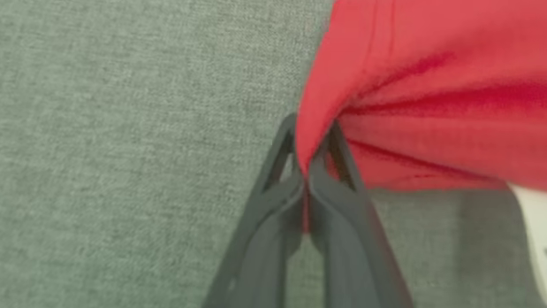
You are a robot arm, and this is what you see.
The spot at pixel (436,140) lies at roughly 4.7 in from the camera.
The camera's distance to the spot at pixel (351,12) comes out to 5.4 in.
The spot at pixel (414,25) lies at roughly 5.3 in from the camera.
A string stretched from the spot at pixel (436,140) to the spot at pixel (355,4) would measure 2.1 in.
